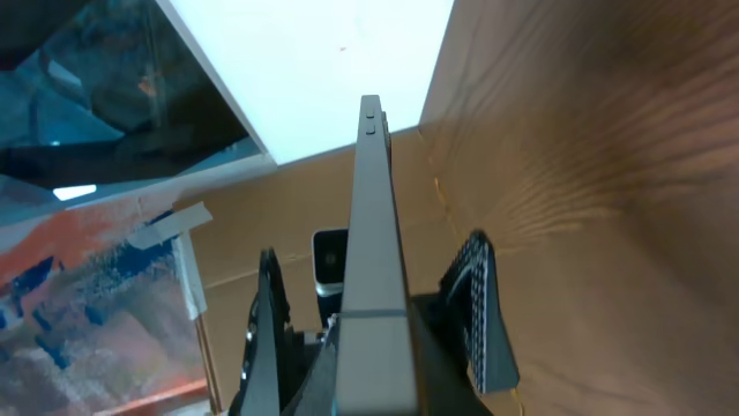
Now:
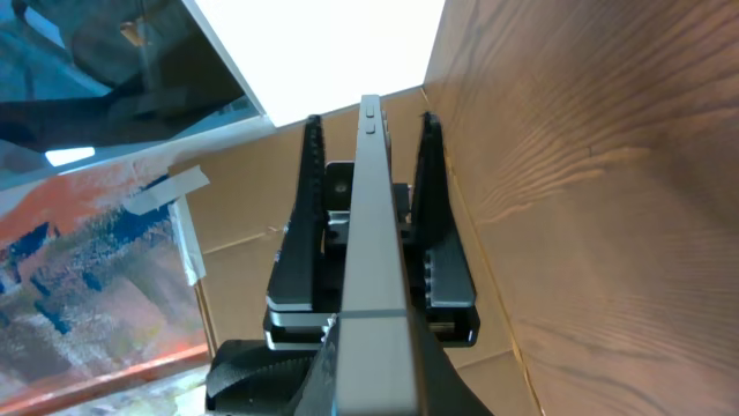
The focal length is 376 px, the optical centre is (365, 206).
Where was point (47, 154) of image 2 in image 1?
[55, 190]
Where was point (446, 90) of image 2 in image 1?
[441, 132]
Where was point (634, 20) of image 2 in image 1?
[603, 100]
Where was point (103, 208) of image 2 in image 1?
[107, 243]
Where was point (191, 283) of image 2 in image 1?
[191, 317]
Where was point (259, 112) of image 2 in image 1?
[261, 151]
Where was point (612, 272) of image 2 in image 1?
[595, 317]
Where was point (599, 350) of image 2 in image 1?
[588, 390]
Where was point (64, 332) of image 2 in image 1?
[63, 367]
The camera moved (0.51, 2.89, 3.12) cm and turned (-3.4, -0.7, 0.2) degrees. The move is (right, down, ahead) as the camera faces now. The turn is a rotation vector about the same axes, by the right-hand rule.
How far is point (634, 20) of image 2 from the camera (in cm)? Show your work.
Same point in image 1: (603, 100)
Lens distortion: small
Without the rotation = (603, 100) rotated by (3.4, 0.7, -0.2) degrees = (614, 74)
Shift in y = 74 - 20 = 54 px
Pixels from centre = 74 - 206 = -132 px
Depth = (focal length * move down - pixels from centre * move ahead) / shift = (376 * 2.89 - (-132) * 3.12) / 54 = (1086.64 - (-411.84)) / 54 = 1498.48 / 54 = 27.7 cm
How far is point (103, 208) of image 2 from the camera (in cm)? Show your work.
Same point in image 1: (107, 243)
Lens distortion: small
Without the rotation = (107, 243) rotated by (3.4, 0.7, -0.2) degrees = (115, 221)
Shift in y = 221 - 208 = 13 px
Pixels from centre = 221 - 206 = 15 px
Depth = (focal length * move down - pixels from centre * move ahead) / shift = (376 * 2.89 - 15 * 3.12) / 13 = (1086.64 - 46.8) / 13 = 1039.84 / 13 = 80.0 cm
